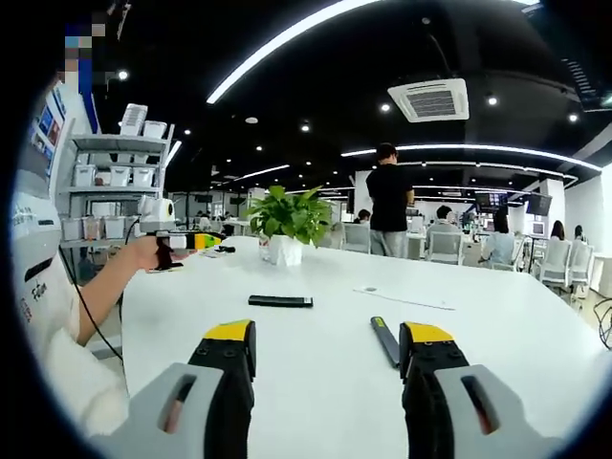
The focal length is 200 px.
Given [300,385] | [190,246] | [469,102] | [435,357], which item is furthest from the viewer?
[469,102]

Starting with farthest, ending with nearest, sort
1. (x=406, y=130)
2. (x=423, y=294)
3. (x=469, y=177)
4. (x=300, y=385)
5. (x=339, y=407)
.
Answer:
(x=469, y=177), (x=406, y=130), (x=423, y=294), (x=300, y=385), (x=339, y=407)

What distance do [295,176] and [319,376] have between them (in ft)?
18.633

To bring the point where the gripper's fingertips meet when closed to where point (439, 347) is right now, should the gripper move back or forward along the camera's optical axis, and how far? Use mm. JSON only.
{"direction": "back", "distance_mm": 56}

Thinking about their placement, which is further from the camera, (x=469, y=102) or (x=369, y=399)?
(x=469, y=102)

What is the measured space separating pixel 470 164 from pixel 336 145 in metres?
3.648

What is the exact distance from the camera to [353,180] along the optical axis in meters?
5.461

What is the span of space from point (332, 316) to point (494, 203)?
337.4 cm

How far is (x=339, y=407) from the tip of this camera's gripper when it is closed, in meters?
0.135

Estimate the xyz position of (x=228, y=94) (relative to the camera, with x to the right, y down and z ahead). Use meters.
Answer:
(-1.490, -2.224, 2.347)

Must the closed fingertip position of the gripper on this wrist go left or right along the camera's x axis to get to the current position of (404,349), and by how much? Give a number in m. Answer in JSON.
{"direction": "right", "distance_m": 0.032}

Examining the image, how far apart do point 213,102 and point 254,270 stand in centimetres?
284.5

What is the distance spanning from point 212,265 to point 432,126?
400.4cm

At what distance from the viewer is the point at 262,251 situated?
0.924 m

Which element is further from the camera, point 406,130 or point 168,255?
point 406,130

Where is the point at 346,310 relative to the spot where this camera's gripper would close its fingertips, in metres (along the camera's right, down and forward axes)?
(0.043, 0.113, 0.300)

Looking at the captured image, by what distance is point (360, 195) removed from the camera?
5335mm

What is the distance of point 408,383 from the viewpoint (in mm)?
65

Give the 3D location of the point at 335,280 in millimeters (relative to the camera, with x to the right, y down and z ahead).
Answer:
(42, 150, 653)

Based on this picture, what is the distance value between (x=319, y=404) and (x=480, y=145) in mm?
4564

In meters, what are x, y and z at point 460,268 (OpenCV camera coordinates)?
(0.669, 0.161, 0.805)

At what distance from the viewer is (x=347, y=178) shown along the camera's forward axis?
5486mm

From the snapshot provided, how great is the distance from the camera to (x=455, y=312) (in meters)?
0.372

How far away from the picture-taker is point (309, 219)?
78.0cm

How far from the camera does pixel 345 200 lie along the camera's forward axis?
556.0cm

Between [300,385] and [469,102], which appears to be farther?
[469,102]

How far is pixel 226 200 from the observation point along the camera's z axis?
5.422 meters
